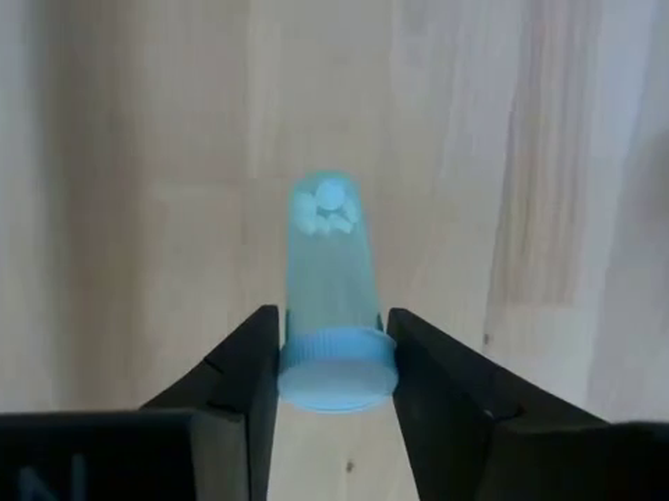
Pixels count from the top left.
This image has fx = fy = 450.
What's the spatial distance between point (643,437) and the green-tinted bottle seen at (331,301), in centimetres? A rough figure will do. 7
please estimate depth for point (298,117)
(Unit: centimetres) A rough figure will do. 16
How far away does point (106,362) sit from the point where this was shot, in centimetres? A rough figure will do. 17
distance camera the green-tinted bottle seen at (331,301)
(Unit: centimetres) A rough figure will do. 10
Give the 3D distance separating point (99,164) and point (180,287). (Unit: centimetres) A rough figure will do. 5
